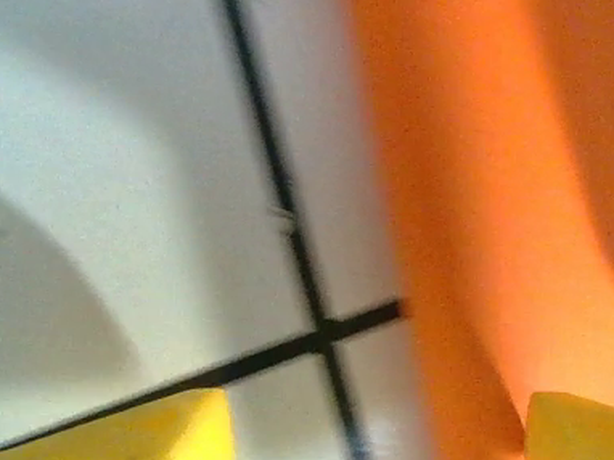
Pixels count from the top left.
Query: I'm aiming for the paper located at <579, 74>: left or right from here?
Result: right
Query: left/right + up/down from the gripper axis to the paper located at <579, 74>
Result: 3.7 cm to the right, then 4.0 cm up
